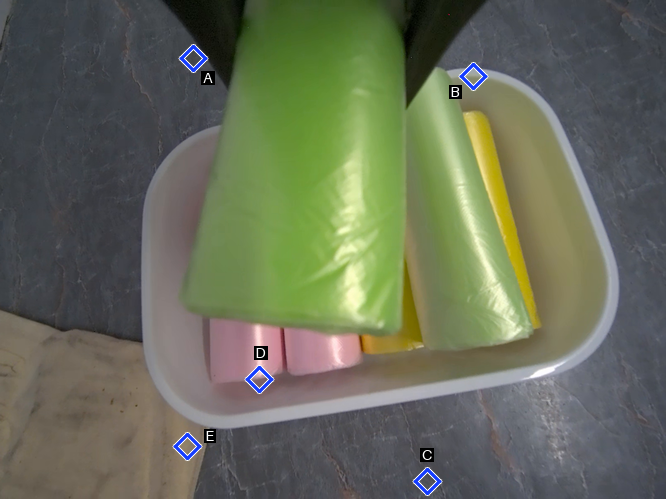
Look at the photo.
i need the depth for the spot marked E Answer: 19.0 centimetres
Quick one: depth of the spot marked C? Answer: 17.6 centimetres
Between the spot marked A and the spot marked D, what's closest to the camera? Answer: the spot marked D
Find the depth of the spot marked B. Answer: 17.0 centimetres
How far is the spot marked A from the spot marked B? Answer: 25.9 centimetres
